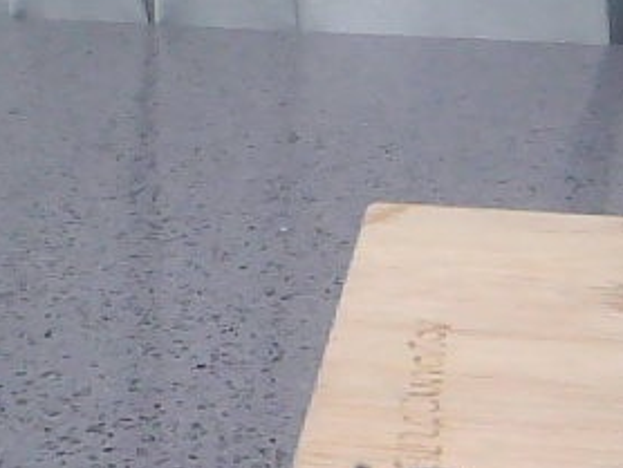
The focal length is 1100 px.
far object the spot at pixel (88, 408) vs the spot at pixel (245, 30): the spot at pixel (245, 30)
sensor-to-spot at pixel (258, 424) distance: 0.272 m
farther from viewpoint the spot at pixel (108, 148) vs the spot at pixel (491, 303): the spot at pixel (108, 148)
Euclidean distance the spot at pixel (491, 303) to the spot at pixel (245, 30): 0.414 m
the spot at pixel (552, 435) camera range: 0.237 m
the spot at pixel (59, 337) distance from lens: 0.316 m
